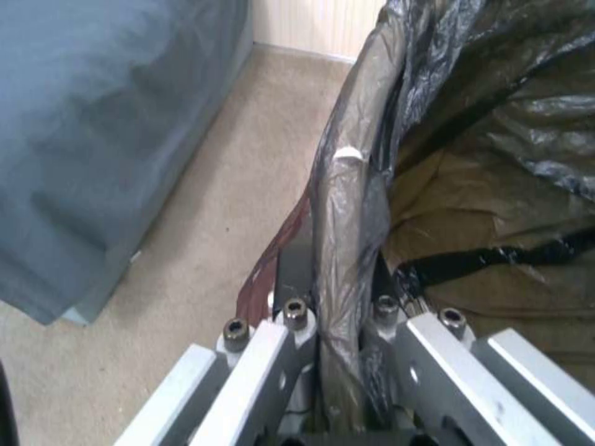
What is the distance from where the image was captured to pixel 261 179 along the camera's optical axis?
660 millimetres

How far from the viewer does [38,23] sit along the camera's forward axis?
1.185 ft

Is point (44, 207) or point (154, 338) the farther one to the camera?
point (154, 338)

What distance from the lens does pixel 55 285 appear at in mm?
356

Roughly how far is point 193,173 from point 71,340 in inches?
12.68

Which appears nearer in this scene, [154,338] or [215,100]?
[154,338]

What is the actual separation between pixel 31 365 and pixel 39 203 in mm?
324

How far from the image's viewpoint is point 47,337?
0.516m

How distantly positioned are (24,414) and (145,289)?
8.23 inches

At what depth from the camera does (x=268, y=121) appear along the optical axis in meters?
0.755

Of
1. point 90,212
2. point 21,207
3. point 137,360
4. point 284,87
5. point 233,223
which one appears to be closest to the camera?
point 21,207

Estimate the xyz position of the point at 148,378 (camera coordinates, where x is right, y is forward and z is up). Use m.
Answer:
(-0.238, 0.487, -0.180)

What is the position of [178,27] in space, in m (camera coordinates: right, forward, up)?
(-0.181, 0.465, 0.231)

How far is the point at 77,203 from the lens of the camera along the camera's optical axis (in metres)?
0.334

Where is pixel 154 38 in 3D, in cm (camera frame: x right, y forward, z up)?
(-19.9, 42.3, 20.0)

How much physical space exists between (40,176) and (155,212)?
1.015 ft

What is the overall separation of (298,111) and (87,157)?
52.5 cm

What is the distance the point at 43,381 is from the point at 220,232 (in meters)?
0.330

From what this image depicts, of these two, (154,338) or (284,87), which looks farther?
(284,87)

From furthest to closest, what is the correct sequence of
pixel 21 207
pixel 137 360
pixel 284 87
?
1. pixel 284 87
2. pixel 137 360
3. pixel 21 207

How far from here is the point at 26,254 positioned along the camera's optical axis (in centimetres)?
30.3

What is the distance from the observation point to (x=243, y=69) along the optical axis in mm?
871

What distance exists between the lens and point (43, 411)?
0.461m
